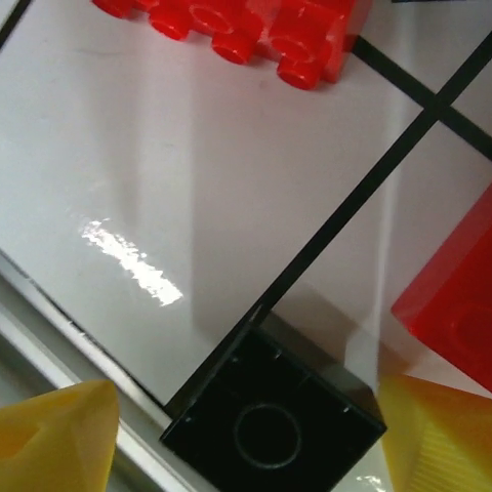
Query: What two moves in the plane at right angles to the fingers would put the TCP in line with the red lego at 303,35? Give it in centimetres. Roughly is fine. Spell it out.
Result: One centimetre to the right and seven centimetres up.
Query: How far forward until the jaws are level with the red lego at 303,35? Give it in centimetres. Roughly is fine. Spell it out.
Result: One centimetre.
